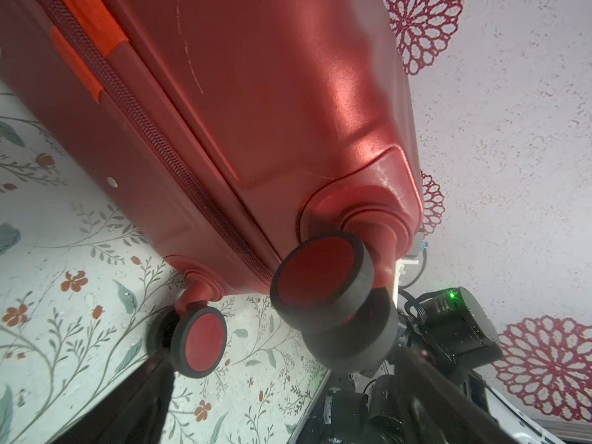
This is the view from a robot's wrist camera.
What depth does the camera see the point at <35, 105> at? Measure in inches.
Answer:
7 in
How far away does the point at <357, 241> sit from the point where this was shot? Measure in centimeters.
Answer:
12 cm
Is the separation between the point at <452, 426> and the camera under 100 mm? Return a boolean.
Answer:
true
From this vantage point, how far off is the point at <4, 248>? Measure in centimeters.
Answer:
16 cm
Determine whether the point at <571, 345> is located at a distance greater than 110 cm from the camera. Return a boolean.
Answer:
false
